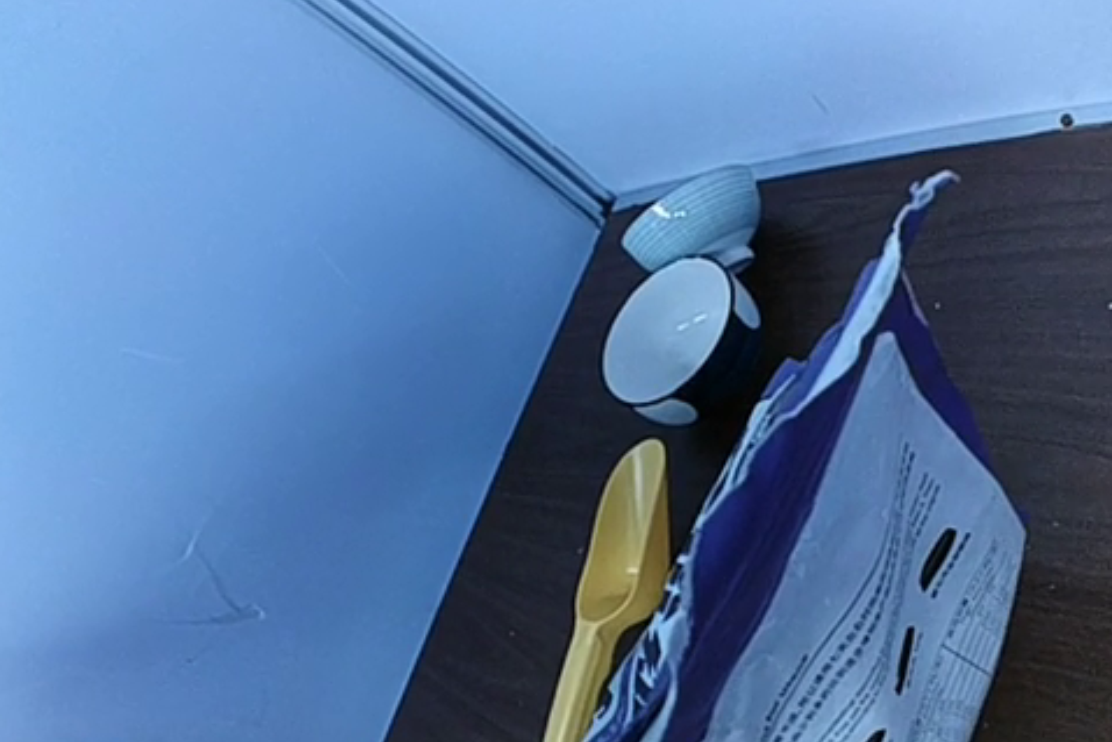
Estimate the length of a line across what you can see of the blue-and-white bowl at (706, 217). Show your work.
True size ≈ 8.9 cm
Edges: (635, 220), (758, 216)
Size in the image = √((758 − 635)² + (220 − 216)²) = 123 px
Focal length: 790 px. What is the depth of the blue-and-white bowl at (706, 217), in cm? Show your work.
Distance from the camera = focal length × true size ÷ size in the image = 790 × 8.9 ÷ 123 = 57.2 cm
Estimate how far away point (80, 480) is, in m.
0.532
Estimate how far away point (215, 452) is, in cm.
60.1
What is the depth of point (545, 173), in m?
0.769
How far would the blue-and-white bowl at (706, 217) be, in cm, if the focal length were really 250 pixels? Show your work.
Distance from the camera = focal length × true size ÷ size in the image = 250 × 8.9 ÷ 123 = 18.1 cm
